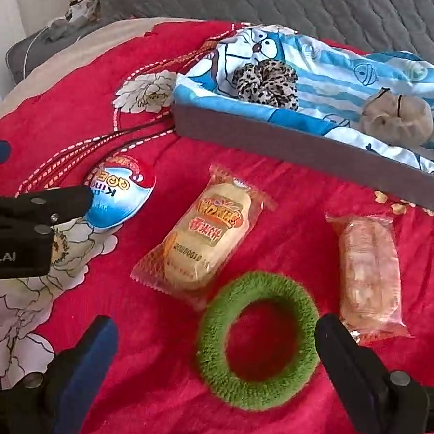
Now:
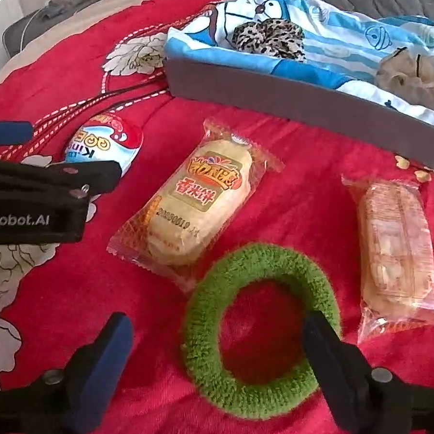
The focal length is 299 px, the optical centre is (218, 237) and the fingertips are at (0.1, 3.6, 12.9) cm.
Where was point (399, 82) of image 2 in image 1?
[381, 122]
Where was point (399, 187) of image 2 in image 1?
[374, 223]
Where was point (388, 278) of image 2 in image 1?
[360, 299]
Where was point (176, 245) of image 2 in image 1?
[190, 274]
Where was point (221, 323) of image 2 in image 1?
[227, 335]
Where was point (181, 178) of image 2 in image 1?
[193, 218]
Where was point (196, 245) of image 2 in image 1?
[206, 273]
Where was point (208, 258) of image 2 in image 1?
[215, 284]
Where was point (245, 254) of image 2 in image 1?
[244, 281]
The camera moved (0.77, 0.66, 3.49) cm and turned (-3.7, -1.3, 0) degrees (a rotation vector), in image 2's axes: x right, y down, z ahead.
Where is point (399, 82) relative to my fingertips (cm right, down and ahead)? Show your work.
Same point in image 1: (381, 122)
Lens distortion: too large to triangulate
Depth ≈ 20.5 cm
Right of the camera ≈ 16.2 cm
Down from the camera ≈ -14.0 cm
From the fingertips = (right, down, depth) − fingertips = (16.2, -14.0, 20.5) − (0.1, 3.6, 12.9) = (16.1, -17.6, 7.6) cm
Would closing now pinch that exact spot? no
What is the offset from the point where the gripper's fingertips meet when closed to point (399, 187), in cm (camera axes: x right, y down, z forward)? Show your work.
Same point in image 1: (374, 223)
Lens distortion: too large to triangulate
Depth ≈ 14.5 cm
Right of the camera ≈ 10.2 cm
Down from the camera ≈ -2.8 cm
From the fingertips = (right, down, depth) − fingertips = (10.2, -2.8, 14.5) − (0.1, 3.6, 12.9) = (10.1, -6.4, 1.6) cm
Would closing now pinch that exact spot? no
